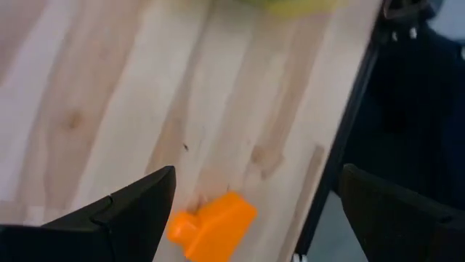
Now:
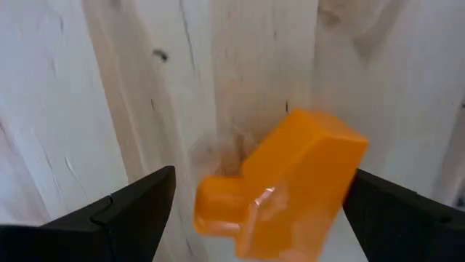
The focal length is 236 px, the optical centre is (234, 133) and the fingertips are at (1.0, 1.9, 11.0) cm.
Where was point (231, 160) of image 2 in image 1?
[192, 207]
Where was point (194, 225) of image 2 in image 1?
[168, 236]
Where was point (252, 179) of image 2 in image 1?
[201, 218]
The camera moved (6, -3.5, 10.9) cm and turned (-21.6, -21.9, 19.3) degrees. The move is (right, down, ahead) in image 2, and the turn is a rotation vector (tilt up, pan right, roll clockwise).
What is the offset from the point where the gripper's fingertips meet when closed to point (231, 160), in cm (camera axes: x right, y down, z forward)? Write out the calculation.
In image 1: (192, 207)
Lens distortion: small
Corrected for the turn = (192, 207) rotated by (21.6, 21.9, -19.3) degrees = (294, 111)
Parallax in x = 294 - 231 = 63 px
Pixels from centre = 294 - 234 = 60 px
Depth = (focal length · move right - pixels from centre · move ahead) / parallax = (236 · 6 - 60 · 10.9) / 63 = (1416 - 654) / 63 = 762 / 63 = 12.1 cm
Right of the camera = (x - centre x) · depth / focal length = (231 - 234) · 12.1 / 236 = -0.2 cm
Down from the camera = (y - centre y) · depth / focal length = (160 - 133) · 12.1 / 236 = 1.4 cm
From the fingertips = (right, down, depth) - fingertips = (-0.2, 1.4, 12.1) - (1.0, 1.9, 11.0) = (-1.2, -0.5, 1.1) cm
Between the fingers? maybe
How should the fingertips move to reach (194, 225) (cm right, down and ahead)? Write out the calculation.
In image 1: (168, 236)
Lens distortion: small
Corrected for the turn = (168, 236) rotated by (21.6, 21.9, -19.3) degrees = (281, 141)
Parallax in x = 281 - 194 = 87 px
Pixels from centre = 281 - 234 = 47 px
Depth = (focal length · move right - pixels from centre · move ahead) / parallax = (236 · 6 - 47 · 10.9) / 87 = (1416 - 512.3) / 87 = 903.7 / 87 = 10.4 cm
Right of the camera = (x - centre x) · depth / focal length = (194 - 234) · 10.4 / 236 = -1.8 cm
Down from the camera = (y - centre y) · depth / focal length = (225 - 133) · 10.4 / 236 = 4.1 cm
From the fingertips = (right, down, depth) - fingertips = (-1.8, 4.1, 10.4) - (1.0, 1.9, 11.0) = (-2.8, 2.2, -0.6) cm
Between the fingers? no
